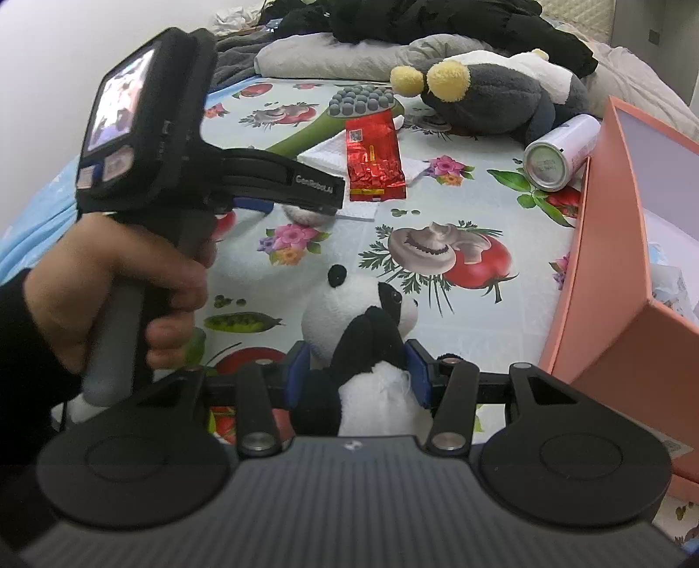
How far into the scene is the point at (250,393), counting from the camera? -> 3.2 inches
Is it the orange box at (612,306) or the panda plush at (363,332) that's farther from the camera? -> the panda plush
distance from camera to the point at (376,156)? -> 12.3 inches
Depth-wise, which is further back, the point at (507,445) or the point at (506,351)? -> the point at (506,351)
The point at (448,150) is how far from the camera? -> 14.2 inches
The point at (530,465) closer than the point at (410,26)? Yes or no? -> yes
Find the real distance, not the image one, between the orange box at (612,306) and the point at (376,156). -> 10.4 inches
